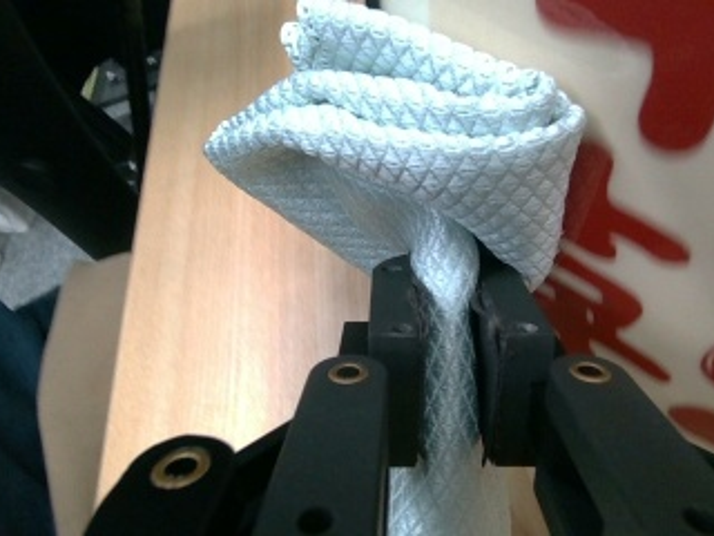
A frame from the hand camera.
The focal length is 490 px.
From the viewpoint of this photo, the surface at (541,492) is 72 millimetres away.
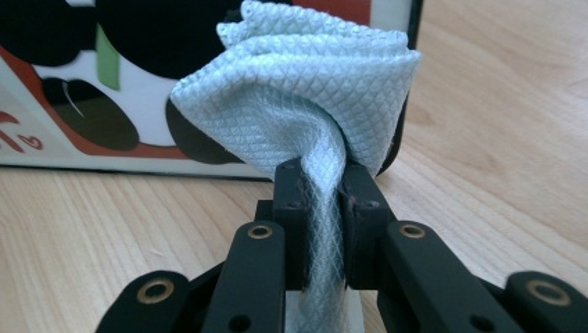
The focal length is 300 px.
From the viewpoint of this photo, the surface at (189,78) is 85 millimetres away.
